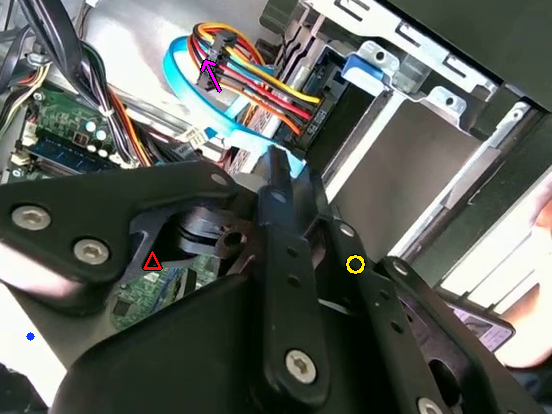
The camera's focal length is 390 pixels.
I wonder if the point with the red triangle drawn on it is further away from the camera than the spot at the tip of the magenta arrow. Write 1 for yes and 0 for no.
0
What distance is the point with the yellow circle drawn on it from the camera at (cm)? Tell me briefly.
About 10.8 cm.
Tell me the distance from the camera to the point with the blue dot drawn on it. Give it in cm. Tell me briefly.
6.3 cm or so.
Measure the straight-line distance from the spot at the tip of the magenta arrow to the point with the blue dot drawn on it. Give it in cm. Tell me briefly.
Best guess: 12.6 cm.
